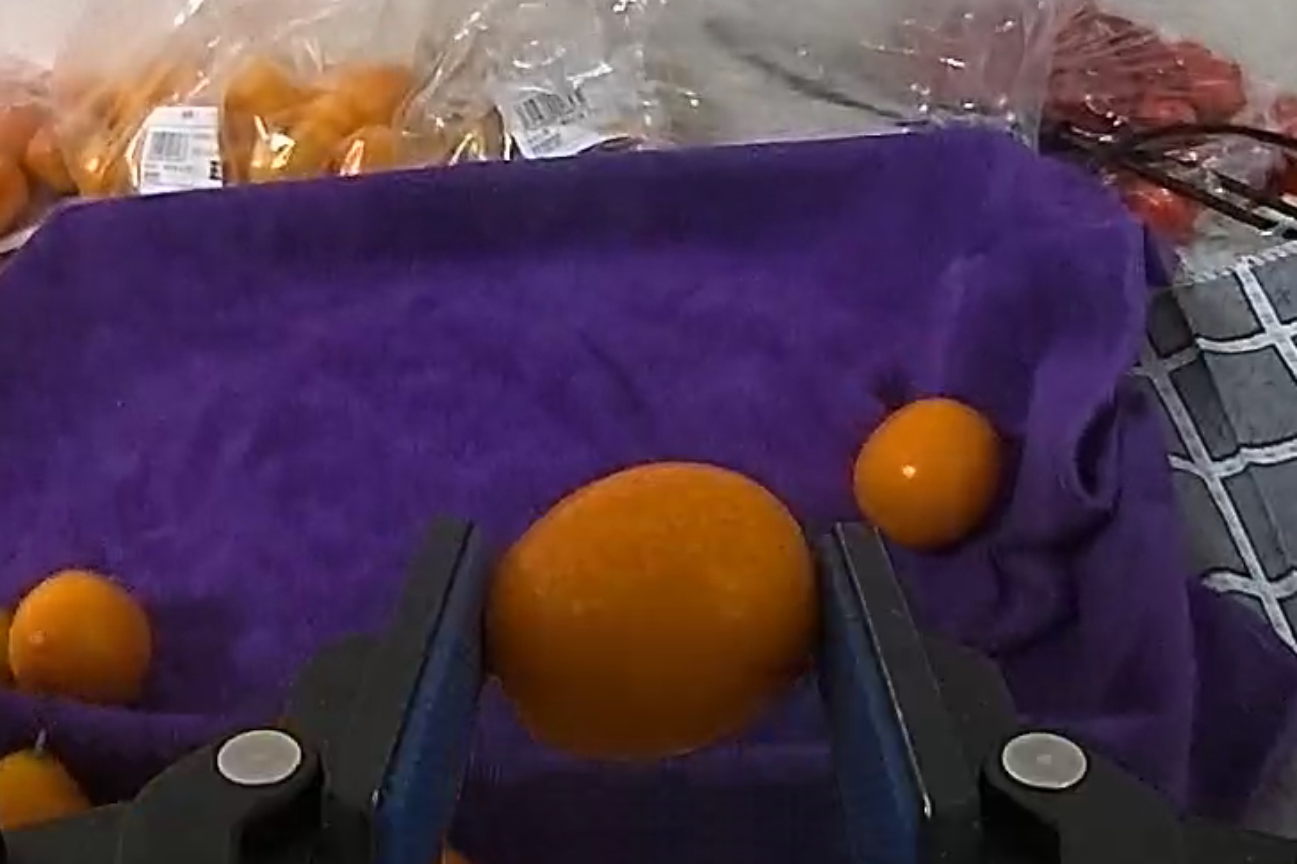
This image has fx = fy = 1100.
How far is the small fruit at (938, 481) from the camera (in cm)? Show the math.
True size ≈ 3.1 cm
Endpoints: (880, 423), (981, 524)
Apparent size = √((981 − 880)² + (524 − 423)²) = 143 px
Depth = focal length × true size / apparent size = 1100 × 3.1 / 143 = 23.8 cm
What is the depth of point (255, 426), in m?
0.30
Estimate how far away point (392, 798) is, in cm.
7.4
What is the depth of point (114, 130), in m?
0.43
